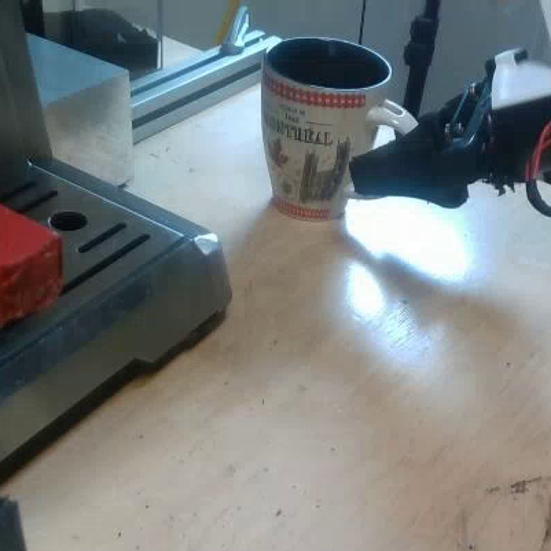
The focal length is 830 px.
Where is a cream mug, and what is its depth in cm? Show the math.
Location: (329, 124)
Endpoints: (340, 40), (340, 216)
Span in pixels = 216 − 40 = 176 px
True span ≈ 11.4 cm
Distance from the camera = focal length × true span ÷ span in pixels = 830 × 11.4 ÷ 176 = 53.8 cm
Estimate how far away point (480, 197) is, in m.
0.617
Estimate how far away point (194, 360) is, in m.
0.444
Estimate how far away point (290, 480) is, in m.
0.389
